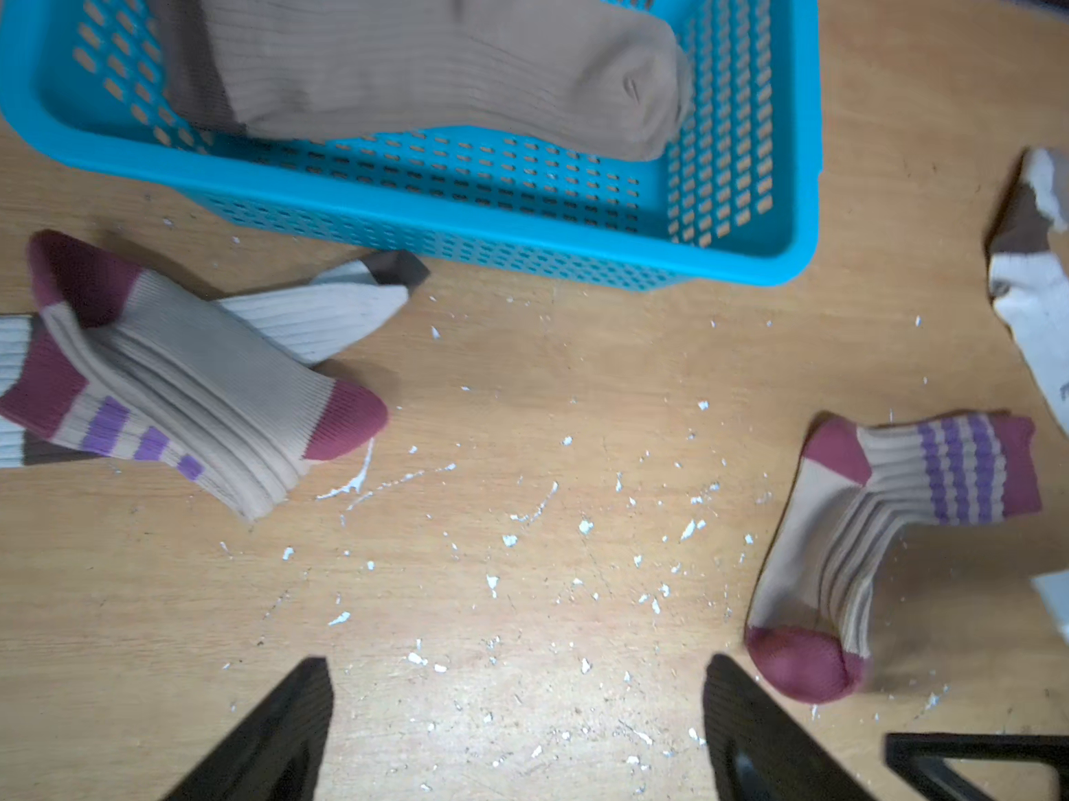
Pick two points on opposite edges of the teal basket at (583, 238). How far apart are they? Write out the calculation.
Physical size ≈ 34.5 cm
Edge pixels: (32, 145), (820, 145)
Size in pixels = 820 - 32 = 788 px
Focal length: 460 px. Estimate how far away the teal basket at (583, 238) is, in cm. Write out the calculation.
Depth = focal length * physical size / size in pixels = 460 * 34.5 / 788 = 20.1 cm
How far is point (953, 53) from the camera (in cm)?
42.1
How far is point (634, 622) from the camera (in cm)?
29.8
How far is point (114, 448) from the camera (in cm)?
22.5
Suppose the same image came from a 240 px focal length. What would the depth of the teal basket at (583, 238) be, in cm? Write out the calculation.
Depth = focal length * physical size / size in pixels = 240 * 34.5 / 788 = 10.5 cm
